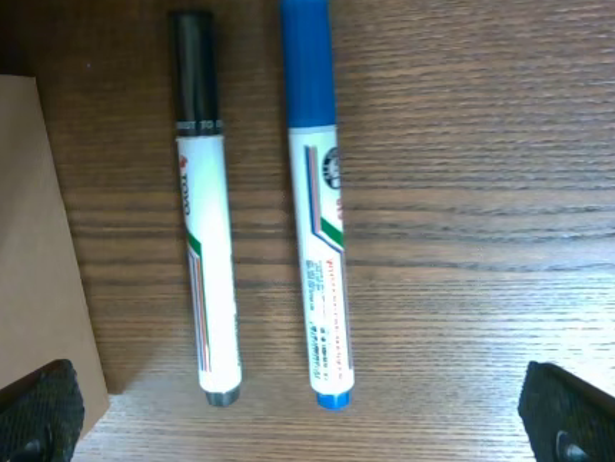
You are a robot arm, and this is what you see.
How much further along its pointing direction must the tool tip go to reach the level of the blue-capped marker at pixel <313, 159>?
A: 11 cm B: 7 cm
B
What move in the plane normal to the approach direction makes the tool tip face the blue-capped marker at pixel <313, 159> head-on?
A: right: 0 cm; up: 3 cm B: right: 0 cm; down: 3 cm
A
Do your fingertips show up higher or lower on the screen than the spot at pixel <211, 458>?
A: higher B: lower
A
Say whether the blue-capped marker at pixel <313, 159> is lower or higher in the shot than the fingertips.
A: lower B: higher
B
